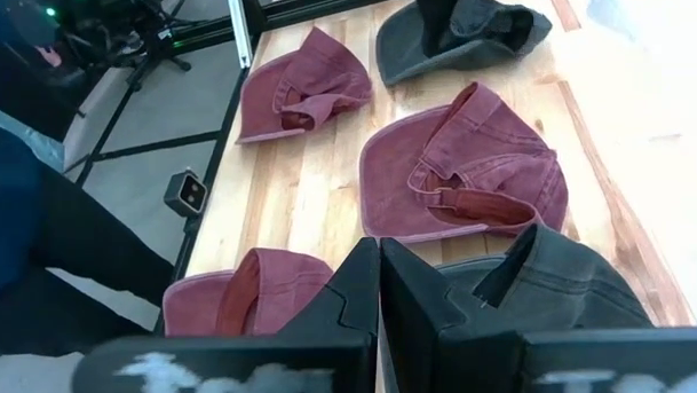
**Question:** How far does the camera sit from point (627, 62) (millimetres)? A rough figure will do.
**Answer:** 455 mm

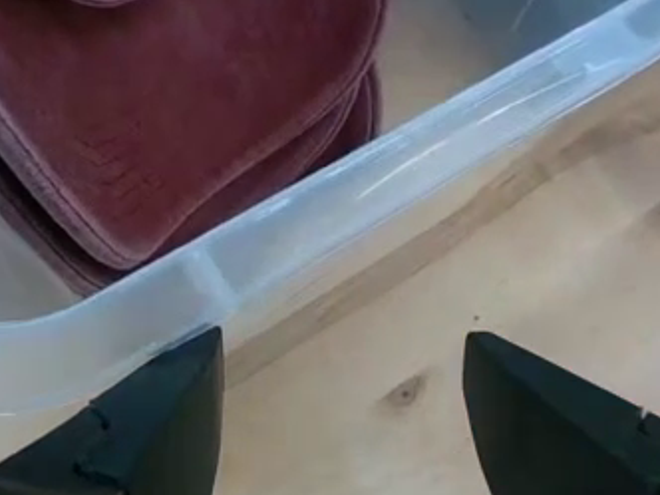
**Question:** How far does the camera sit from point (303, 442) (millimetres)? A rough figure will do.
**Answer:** 242 mm

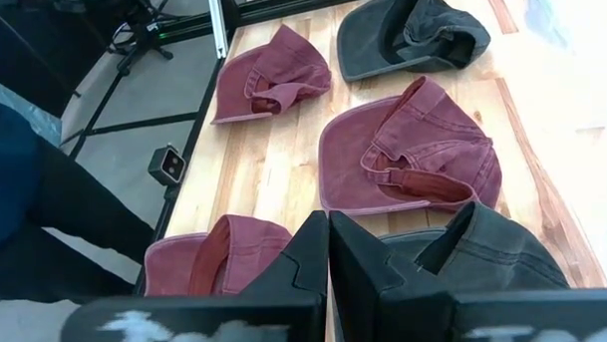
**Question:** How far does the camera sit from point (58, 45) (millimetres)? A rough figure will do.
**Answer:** 2462 mm

